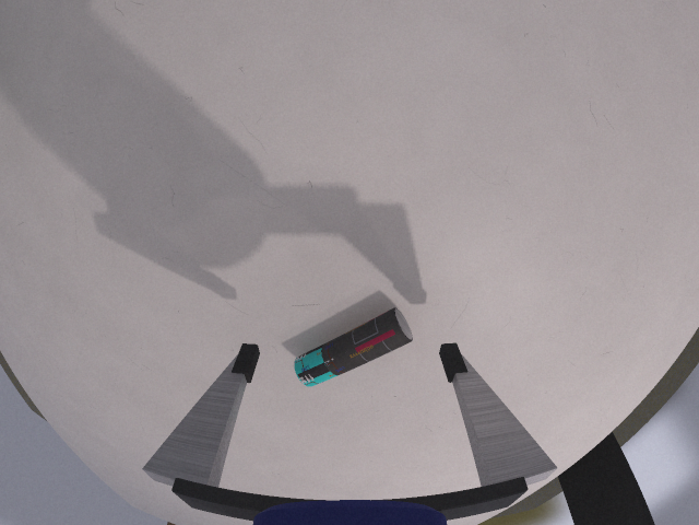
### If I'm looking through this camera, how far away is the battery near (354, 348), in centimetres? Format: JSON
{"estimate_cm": 15.9}

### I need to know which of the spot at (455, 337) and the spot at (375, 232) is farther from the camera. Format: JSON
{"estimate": "spot at (455, 337)"}

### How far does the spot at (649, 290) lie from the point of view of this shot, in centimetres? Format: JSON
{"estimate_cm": 16.2}

